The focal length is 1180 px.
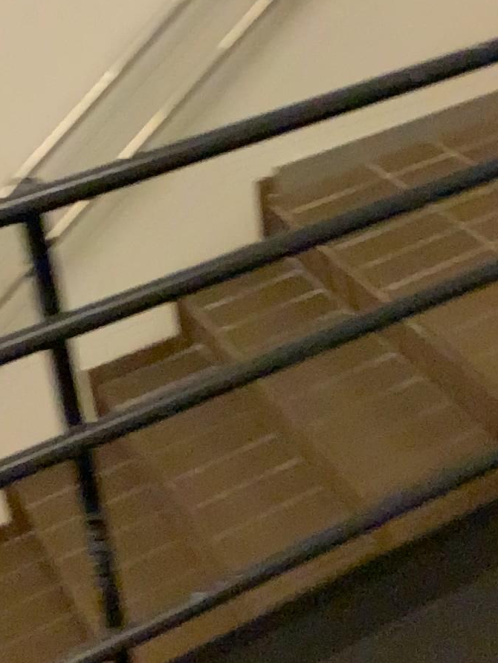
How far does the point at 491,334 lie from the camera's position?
2.55 meters

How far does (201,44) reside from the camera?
2.75 metres

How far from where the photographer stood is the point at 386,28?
296cm

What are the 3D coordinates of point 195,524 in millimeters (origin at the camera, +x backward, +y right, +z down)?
(-2741, -120, 433)

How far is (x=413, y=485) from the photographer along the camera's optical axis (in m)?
1.99

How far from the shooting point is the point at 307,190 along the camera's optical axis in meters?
3.00

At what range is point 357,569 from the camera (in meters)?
2.00

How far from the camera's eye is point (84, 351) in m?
3.02

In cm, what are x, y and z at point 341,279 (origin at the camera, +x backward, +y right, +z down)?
(-281, 22, -12)

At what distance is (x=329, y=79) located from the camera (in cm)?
297

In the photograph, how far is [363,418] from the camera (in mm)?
2623
